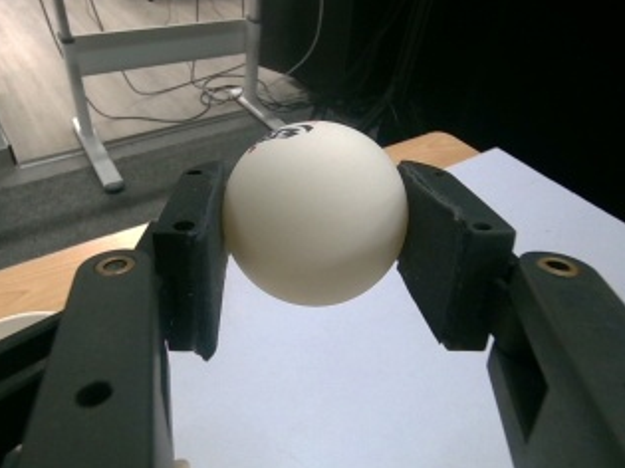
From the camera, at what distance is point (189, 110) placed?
2065 mm

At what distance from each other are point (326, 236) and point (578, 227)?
571mm

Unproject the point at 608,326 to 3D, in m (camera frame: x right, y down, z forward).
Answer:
(0.043, 0.014, 0.065)

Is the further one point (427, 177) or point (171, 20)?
point (171, 20)

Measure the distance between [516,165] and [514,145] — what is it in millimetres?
879

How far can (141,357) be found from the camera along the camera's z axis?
0.182ft

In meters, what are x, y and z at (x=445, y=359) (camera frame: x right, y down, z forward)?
(0.114, 0.109, 0.380)

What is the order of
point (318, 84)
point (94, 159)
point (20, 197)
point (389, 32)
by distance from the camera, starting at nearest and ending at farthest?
point (20, 197)
point (94, 159)
point (389, 32)
point (318, 84)

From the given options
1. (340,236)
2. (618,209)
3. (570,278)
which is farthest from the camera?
(618,209)

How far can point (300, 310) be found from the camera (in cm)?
39.5

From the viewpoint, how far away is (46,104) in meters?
1.93

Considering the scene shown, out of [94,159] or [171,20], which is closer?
[94,159]

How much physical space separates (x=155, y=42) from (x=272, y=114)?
2.051ft

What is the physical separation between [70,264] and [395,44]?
5.266 ft

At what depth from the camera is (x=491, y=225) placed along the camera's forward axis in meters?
0.08

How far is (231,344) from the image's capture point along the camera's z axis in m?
0.36

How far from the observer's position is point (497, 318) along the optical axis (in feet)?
0.28

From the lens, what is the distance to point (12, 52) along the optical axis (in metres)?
2.29

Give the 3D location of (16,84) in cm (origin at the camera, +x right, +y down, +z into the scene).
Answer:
(-146.8, -74.5, 202.9)

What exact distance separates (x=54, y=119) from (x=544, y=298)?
218.6cm

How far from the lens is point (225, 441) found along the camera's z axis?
30.0cm

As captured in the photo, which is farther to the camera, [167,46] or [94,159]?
[167,46]

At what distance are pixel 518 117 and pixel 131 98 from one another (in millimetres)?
1712
